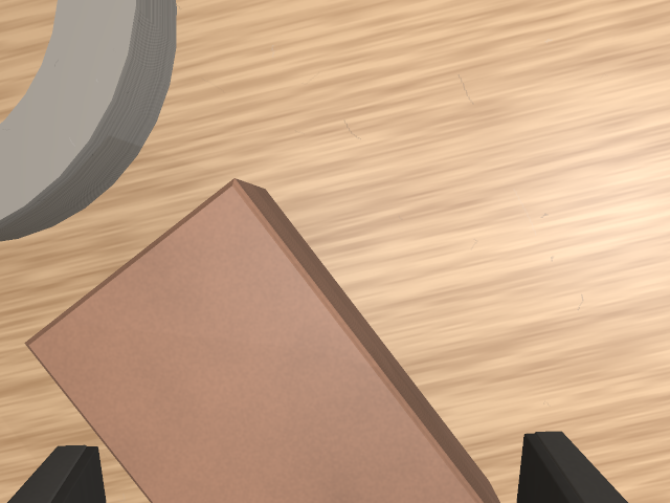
The vector from the spot at pixel (244, 89) to the block @ (248, 373) has a length of 2.7 inches.
When the block @ (248, 373) and the spot at pixel (244, 89) are compared by camera distance, the farther is the spot at pixel (244, 89).
Of the spot at pixel (247, 239) and the spot at pixel (353, 241), the camera is closer to the spot at pixel (247, 239).
The z-distance from the camera to the spot at pixel (40, 247) is 5.2 inches.
The image puts the spot at pixel (13, 41) at a depth of 5.1 inches.
The distance from the spot at pixel (353, 241) to the spot at pixel (13, 41) is 3.8 inches.
As the crow flies, the spot at pixel (40, 247) to the spot at pixel (653, 191) is 5.9 inches.
